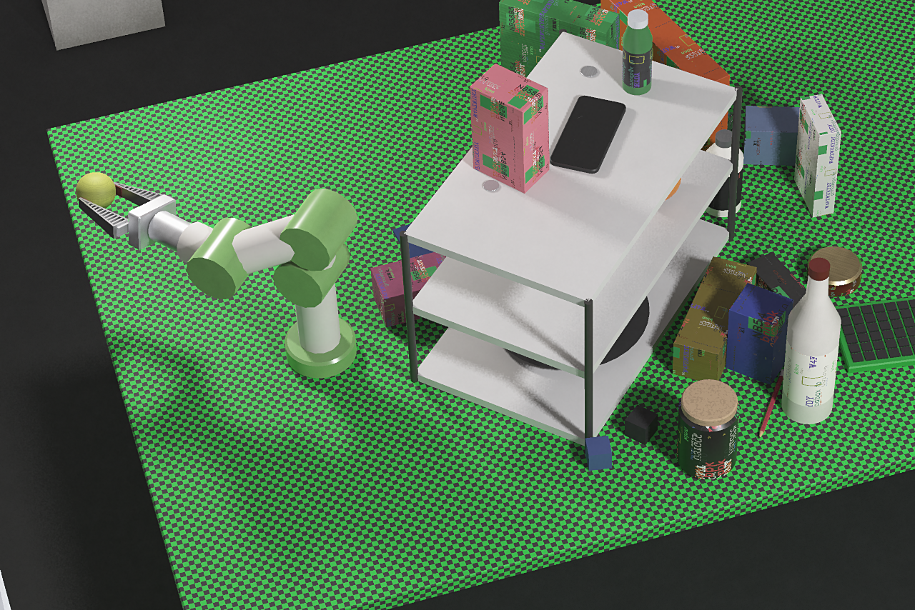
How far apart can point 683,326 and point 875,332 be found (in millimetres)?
302

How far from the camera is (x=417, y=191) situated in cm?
423.1

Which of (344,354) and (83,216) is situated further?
(83,216)

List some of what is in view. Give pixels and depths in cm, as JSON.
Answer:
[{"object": "jar", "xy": [708, 429], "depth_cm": 370.2}]

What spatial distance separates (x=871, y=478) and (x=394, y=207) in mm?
917

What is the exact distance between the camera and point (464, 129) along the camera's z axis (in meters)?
4.329

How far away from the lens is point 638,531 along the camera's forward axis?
372.9cm

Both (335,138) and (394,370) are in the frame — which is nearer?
(394,370)

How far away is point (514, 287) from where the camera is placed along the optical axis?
12.607ft

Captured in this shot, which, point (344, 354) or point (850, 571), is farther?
point (850, 571)

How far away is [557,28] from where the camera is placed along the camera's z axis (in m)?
4.081

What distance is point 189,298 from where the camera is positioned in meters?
4.083

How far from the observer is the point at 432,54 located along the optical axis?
4.464 metres

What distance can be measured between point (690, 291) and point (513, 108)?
1.770ft

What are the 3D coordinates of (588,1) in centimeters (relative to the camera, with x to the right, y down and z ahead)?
(28.1, -65.2, 553.8)

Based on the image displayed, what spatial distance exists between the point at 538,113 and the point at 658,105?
271 mm

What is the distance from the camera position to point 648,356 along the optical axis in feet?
12.960

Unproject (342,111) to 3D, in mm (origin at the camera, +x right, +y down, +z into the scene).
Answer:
(-196, -329, 4373)
